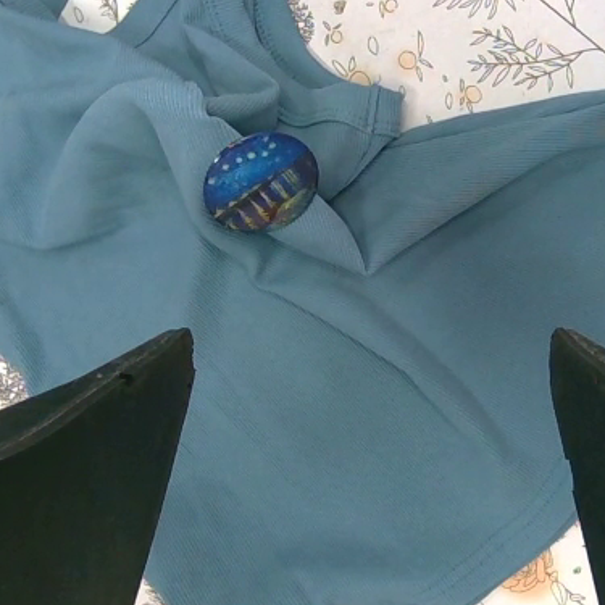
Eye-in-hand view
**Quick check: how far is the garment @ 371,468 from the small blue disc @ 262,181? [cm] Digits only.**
14.6

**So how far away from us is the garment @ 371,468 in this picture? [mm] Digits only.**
295

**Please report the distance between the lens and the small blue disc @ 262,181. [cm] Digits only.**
23.2

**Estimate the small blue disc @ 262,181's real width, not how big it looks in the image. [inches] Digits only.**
1.6

